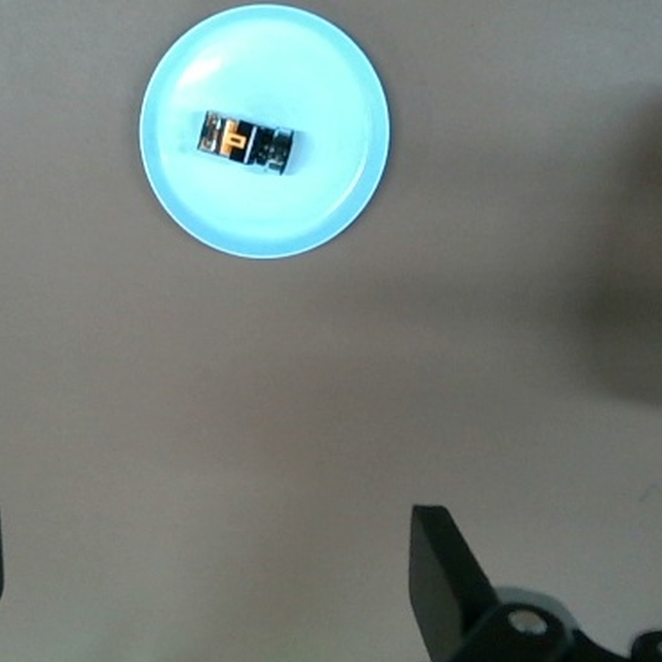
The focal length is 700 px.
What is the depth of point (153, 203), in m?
0.552
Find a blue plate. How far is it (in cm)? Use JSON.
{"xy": [273, 67], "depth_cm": 51.5}
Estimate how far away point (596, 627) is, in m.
0.631
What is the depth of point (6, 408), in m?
0.603
